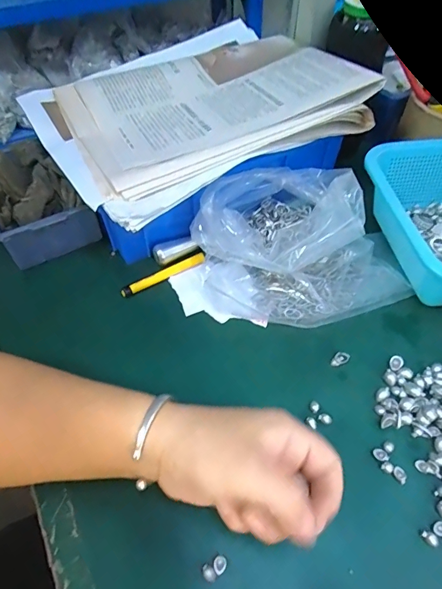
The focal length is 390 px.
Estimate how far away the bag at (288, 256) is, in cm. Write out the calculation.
Opposite edges: (203, 289), (411, 289)
True span ≈ 19.8 cm
Apparent span = 411 - 203 = 208 px
Depth = focal length · true span / apparent span = 390 · 19.8 / 208 = 37.1 cm
